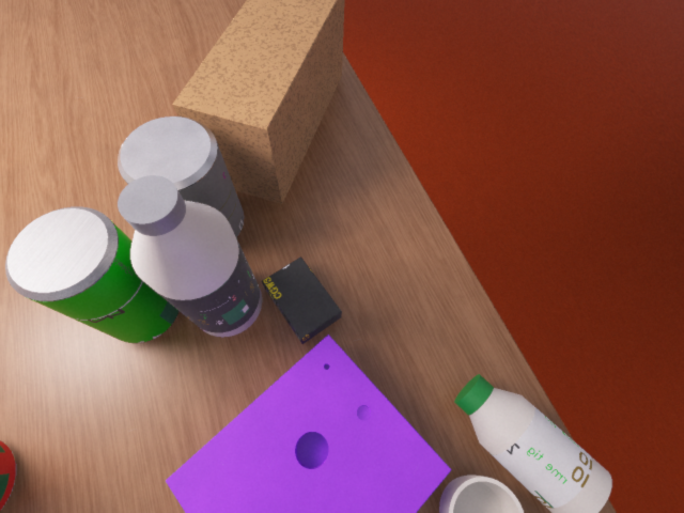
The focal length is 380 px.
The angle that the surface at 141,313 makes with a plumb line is 0 deg.
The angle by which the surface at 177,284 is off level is 61 deg.
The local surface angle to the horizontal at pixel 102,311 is 90 deg.
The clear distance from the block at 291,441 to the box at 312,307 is 14 millimeters.
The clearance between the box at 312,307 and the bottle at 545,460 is 116 millimeters.
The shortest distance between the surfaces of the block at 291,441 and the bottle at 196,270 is 60 millimeters.
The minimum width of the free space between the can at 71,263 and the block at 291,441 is 105 millimeters.
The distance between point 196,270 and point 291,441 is 138 millimeters.
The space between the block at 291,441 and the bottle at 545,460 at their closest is 33 millimeters.
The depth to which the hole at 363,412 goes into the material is 3 millimeters.
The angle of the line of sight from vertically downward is 25 deg.
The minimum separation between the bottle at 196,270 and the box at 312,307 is 4 millimeters.
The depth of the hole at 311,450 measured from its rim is 16 millimeters.
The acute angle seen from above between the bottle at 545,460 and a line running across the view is 45 deg.
